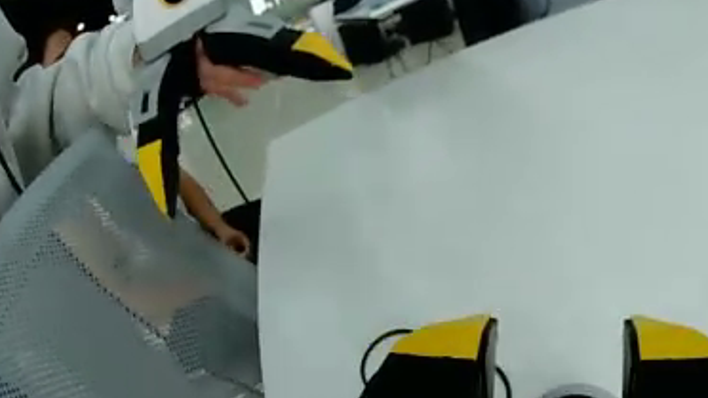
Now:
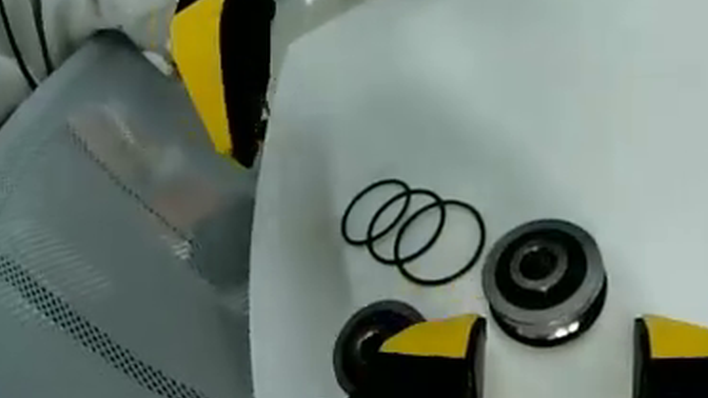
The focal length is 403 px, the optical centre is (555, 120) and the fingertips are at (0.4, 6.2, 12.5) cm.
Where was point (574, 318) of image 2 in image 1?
out of view
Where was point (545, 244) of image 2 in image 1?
out of view
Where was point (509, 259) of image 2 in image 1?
out of view
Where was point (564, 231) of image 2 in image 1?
[594, 397]
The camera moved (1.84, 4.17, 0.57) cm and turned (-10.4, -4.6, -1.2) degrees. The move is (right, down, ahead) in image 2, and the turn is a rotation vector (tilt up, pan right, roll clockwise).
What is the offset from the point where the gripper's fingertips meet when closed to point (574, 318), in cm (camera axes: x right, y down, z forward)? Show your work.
Same point in image 1: out of view, so can't triangulate
Estimated depth ≈ 11.5 cm
Right of the camera ≈ 0.6 cm
Down from the camera ≈ 6.2 cm
From the fingertips = (right, down, depth) − fingertips = (0.6, 6.2, 11.5) − (0.4, 6.2, 12.5) = (0.2, 0.0, -1.0) cm
Between the fingers? yes
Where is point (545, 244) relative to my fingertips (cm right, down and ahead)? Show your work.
Same point in image 1: out of view, so can't triangulate
Estimated depth ≈ 13.1 cm
Right of the camera ≈ -0.3 cm
Down from the camera ≈ 4.2 cm
From the fingertips = (right, down, depth) − fingertips = (-0.3, 4.2, 13.1) − (0.4, 6.2, 12.5) = (-0.7, -2.0, 0.6) cm
Between the fingers? no
